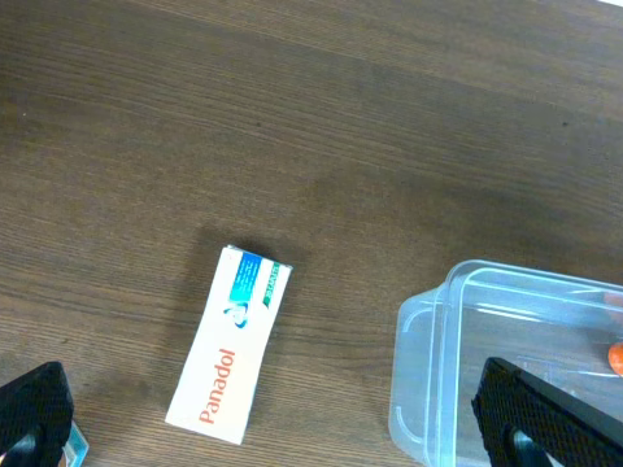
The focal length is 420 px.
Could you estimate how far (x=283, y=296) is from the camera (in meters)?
0.323

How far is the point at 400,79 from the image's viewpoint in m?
0.402

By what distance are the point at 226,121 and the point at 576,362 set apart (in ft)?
1.154

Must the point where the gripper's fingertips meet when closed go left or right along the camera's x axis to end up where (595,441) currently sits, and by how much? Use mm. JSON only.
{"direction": "right", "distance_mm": 50}

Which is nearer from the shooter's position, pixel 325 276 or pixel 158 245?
pixel 158 245

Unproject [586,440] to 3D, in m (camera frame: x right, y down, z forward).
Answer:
(0.041, 0.031, 0.067)

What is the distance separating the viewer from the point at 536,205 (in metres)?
0.396

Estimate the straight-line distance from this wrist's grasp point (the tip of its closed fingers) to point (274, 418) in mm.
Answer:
227

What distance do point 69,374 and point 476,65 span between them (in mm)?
447

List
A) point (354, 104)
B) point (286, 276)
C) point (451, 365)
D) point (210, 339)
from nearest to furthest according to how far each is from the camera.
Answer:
point (451, 365) < point (210, 339) < point (286, 276) < point (354, 104)

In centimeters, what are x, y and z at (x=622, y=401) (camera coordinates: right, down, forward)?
(25.1, 13.7, 36.0)

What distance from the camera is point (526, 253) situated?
14.95 inches

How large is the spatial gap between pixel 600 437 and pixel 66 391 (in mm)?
102

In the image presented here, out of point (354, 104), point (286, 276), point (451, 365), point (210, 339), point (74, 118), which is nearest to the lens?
point (451, 365)

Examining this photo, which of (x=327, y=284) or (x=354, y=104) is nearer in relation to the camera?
(x=327, y=284)

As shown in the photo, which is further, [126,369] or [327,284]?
[327,284]

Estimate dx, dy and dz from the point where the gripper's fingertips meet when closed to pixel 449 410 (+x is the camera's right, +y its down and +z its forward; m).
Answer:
(0.081, 0.060, 0.133)

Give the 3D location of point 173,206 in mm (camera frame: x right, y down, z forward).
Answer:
(-109, -21, 323)

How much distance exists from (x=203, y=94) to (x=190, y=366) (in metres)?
0.224

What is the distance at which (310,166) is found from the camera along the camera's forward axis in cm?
35.7

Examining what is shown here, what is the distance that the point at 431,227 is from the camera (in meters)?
0.366

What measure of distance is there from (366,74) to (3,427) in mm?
388

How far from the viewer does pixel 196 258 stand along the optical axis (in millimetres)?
316

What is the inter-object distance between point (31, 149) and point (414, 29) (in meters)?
0.365

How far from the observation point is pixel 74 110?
0.326 meters

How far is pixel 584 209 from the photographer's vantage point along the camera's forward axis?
15.97 inches

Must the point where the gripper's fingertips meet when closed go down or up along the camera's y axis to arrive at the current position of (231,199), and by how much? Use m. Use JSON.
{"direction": "up", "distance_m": 0.061}
